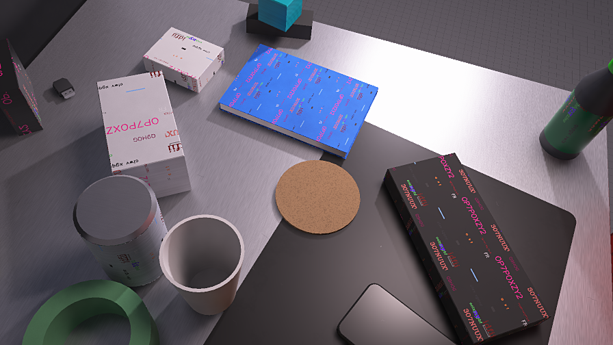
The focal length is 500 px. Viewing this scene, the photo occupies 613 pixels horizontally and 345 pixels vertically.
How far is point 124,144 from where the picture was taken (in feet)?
1.772

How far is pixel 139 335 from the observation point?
1.496ft

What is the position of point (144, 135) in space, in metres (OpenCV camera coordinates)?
(-0.177, -0.040, 0.548)

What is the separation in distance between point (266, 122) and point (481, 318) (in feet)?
1.128

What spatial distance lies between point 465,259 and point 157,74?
0.415m

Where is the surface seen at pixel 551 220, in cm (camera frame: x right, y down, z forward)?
(30.0, 5.8, 61.4)

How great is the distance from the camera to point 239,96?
662mm

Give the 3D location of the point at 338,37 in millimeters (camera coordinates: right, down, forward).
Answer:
(50, -206, 764)

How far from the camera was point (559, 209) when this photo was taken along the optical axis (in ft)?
2.045

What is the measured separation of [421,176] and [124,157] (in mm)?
339

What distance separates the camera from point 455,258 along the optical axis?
1.792ft

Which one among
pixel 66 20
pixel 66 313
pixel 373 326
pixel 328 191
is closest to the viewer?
pixel 66 313

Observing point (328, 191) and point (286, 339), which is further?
point (328, 191)

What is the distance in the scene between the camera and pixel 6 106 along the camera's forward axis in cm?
57.6

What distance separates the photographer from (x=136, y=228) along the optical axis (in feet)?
1.463

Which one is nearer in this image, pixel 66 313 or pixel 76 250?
pixel 66 313

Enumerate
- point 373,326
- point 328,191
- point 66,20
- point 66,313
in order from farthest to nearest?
point 66,20
point 328,191
point 373,326
point 66,313

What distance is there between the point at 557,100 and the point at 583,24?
76.32 inches

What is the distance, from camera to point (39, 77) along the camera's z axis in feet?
2.213

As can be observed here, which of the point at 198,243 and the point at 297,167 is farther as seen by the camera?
the point at 297,167

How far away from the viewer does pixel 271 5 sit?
696 millimetres

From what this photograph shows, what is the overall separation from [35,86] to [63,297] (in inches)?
13.02

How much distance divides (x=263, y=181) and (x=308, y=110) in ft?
0.385
